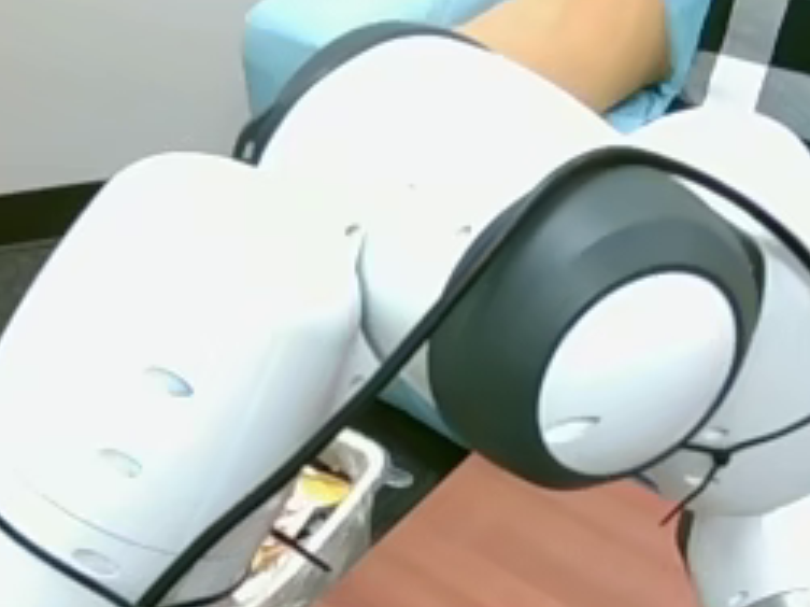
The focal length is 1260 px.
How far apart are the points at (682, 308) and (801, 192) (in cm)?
12.2
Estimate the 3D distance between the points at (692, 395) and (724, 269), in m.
0.038
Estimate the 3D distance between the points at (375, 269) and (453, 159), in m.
0.043
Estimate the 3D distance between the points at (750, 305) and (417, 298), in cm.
10.1
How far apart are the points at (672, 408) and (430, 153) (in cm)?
11.3
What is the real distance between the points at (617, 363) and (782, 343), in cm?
13.6
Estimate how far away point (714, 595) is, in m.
0.739
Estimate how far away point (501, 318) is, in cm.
35.9
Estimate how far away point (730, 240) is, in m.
0.391
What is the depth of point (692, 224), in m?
0.370
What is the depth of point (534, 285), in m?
0.355
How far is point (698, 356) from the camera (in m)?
0.367
